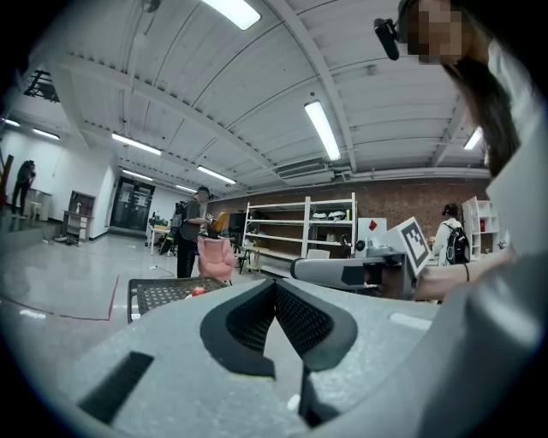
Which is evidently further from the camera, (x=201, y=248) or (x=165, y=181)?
(x=165, y=181)

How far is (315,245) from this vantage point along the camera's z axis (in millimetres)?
3152

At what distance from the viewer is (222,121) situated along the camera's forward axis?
1.975 meters

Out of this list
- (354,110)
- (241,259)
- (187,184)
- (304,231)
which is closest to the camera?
(354,110)

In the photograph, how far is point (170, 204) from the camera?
5077mm

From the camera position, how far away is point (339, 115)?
4.707 ft

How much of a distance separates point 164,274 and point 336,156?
4028mm

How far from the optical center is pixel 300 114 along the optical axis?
1741 mm

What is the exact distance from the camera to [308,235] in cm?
298.5

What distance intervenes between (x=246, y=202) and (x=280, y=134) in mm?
3499

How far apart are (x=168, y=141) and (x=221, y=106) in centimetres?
192.4

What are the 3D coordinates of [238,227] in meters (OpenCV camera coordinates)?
(-1.343, 0.417, 4.734)

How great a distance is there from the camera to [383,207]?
8.194ft

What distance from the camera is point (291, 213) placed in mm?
3959

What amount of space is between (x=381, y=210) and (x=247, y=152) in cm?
334.2

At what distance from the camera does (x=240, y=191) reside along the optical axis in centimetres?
572.2

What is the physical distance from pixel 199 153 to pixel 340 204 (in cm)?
376.6

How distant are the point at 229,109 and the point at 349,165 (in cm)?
282.5

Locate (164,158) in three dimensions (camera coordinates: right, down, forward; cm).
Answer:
(-314.0, -165.1, 287.3)

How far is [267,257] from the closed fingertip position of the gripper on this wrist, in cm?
429.3

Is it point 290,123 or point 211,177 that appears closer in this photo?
point 290,123

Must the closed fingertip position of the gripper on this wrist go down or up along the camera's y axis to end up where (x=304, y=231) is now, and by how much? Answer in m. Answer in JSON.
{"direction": "down", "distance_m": 0.293}

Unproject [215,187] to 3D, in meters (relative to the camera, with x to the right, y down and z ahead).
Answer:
(-2.855, -1.374, 5.877)

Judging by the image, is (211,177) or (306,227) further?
(211,177)

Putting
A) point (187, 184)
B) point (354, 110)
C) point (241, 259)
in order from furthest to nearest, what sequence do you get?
point (187, 184)
point (241, 259)
point (354, 110)

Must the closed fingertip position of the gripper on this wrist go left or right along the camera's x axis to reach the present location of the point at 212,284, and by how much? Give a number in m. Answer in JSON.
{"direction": "left", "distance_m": 0.460}

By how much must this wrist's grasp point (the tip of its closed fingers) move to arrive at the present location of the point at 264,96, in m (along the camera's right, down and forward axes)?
(-0.154, -1.784, 1.353)
